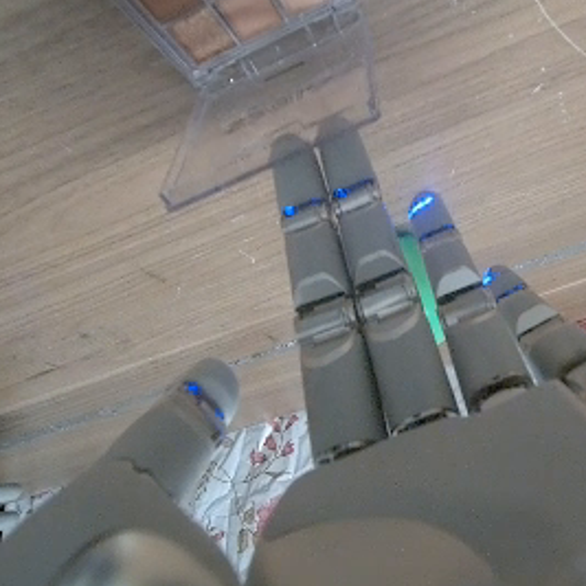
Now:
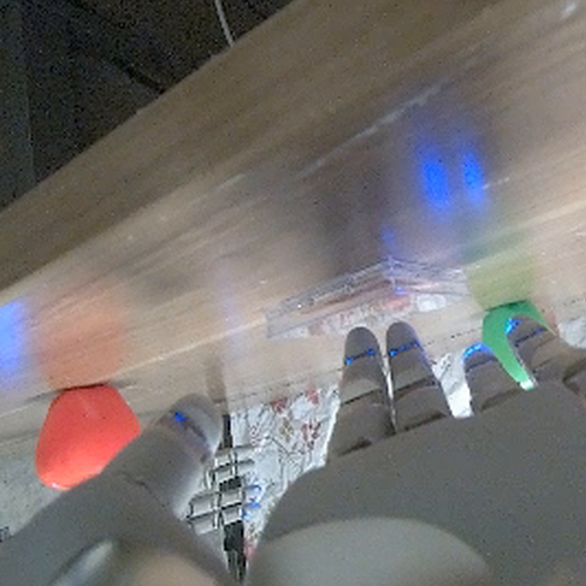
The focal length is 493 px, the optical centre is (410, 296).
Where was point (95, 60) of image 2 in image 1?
out of view
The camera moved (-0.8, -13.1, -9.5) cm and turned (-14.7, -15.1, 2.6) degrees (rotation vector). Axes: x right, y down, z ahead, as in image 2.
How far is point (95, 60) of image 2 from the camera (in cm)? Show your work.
In image 1: out of view, so can't triangulate
Estimated depth ≈ 111.9 cm
